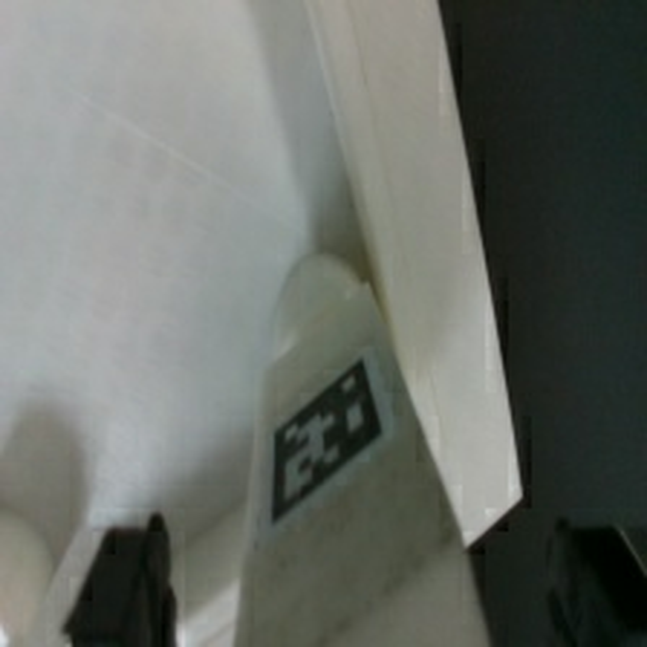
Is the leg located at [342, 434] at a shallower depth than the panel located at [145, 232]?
Yep
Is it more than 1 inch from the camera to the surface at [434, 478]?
Yep
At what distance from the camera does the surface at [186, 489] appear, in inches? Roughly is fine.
6 inches
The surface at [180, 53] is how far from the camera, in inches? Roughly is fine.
5 inches
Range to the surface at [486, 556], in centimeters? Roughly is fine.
18 centimeters
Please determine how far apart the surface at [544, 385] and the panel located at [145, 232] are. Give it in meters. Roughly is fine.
0.14 meters
